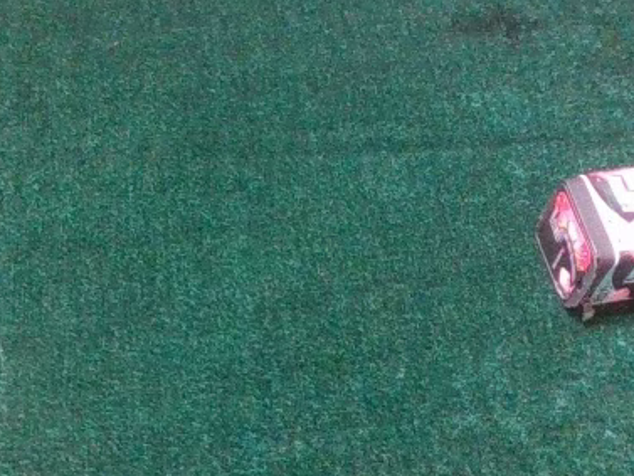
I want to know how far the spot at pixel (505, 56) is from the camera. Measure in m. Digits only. 0.447
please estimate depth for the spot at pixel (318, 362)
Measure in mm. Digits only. 358
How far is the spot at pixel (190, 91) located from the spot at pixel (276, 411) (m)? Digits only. 0.141
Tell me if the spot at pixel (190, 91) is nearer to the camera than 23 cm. no
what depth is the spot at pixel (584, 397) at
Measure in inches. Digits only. 14.4
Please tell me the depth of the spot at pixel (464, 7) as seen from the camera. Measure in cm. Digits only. 46.0
